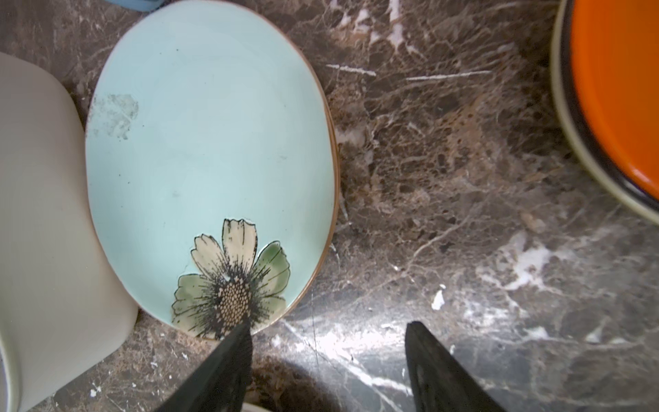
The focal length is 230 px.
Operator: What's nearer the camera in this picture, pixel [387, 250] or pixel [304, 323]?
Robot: Pixel [387, 250] is the nearer one.
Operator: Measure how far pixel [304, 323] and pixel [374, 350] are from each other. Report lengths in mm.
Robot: That's roughly 48 millimeters.
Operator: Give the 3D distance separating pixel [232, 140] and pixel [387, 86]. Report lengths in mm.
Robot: Close to 101 millimeters.
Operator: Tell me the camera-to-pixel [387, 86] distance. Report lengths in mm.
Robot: Its depth is about 128 millimeters.
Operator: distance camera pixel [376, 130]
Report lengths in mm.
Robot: I'd say 132 millimeters.
